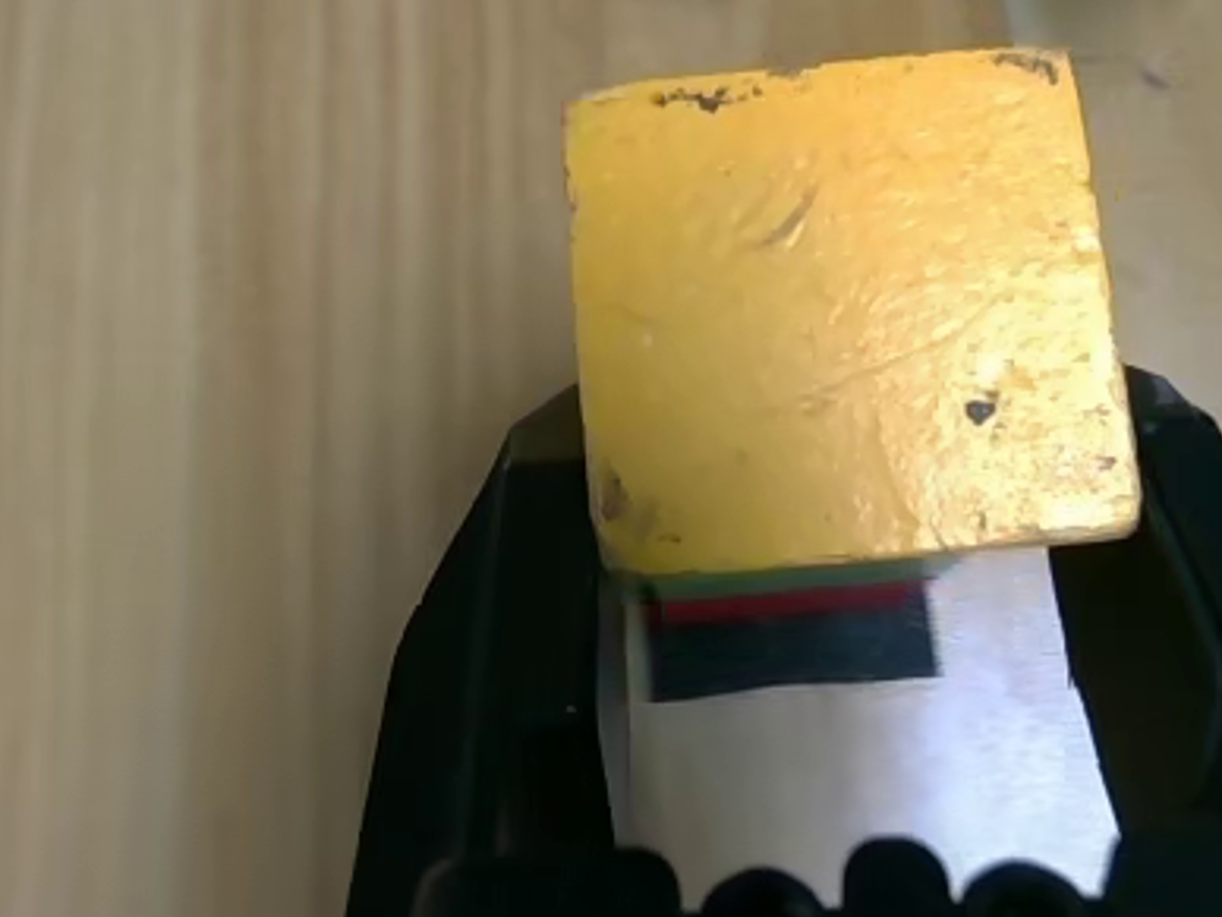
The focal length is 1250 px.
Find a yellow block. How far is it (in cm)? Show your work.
Pixel: (845, 351)
Edges: (578, 339), (1108, 287)
Span in pixels = sqrt((1108 - 578)^2 + (339 - 287)^2) = 533 px
Physical span ≈ 4.2 cm
Distance = focal length * physical span / span in pixels = 1250 * 4.2 / 533 = 9.8 cm
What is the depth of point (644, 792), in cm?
20.8
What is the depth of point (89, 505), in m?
0.226
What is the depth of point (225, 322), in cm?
23.5
